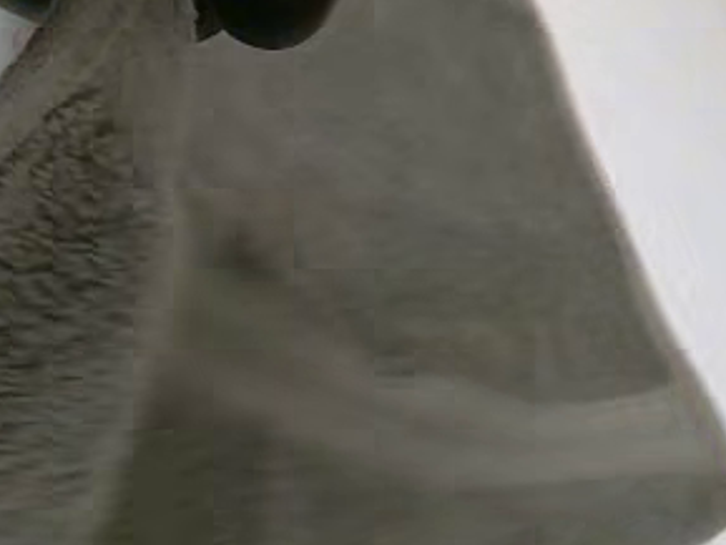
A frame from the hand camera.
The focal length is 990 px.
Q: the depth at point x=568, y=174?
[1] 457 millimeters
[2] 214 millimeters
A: [1] 457 millimeters
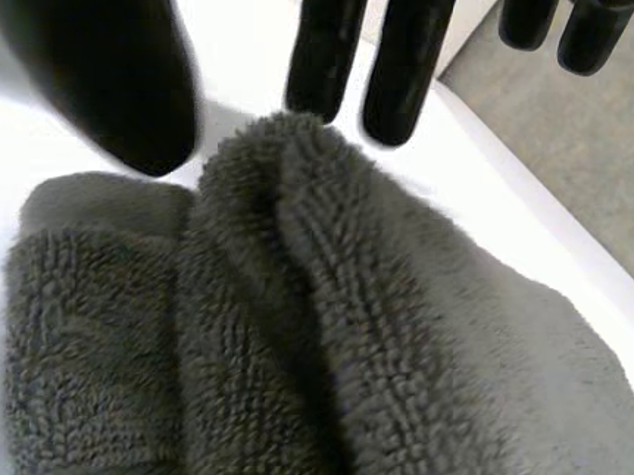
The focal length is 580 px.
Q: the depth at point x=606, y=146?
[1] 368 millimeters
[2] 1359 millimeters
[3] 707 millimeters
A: [3] 707 millimeters
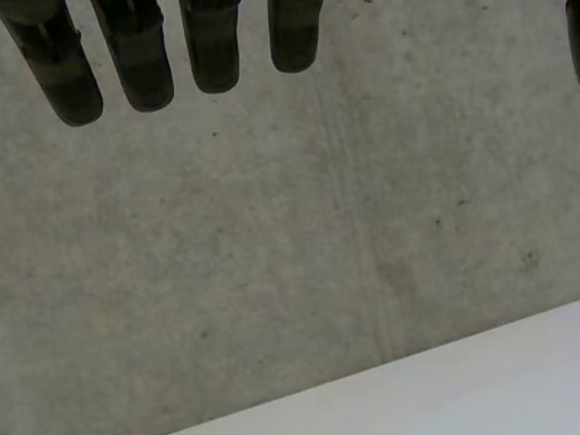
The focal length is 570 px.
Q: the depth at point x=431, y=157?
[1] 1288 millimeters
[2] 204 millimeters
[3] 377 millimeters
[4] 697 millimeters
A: [4] 697 millimeters
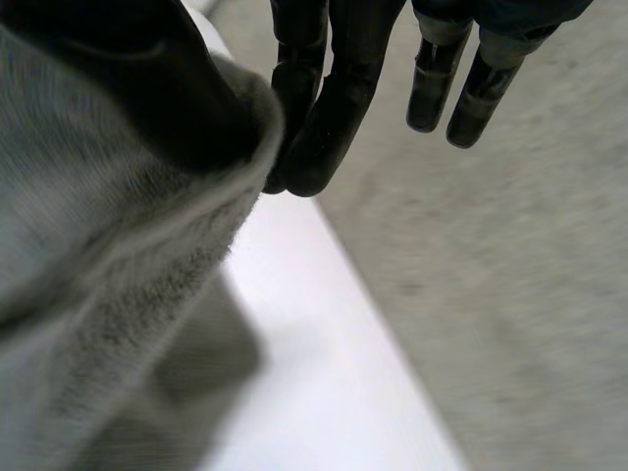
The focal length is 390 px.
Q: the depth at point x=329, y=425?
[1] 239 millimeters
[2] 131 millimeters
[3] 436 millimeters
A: [3] 436 millimeters
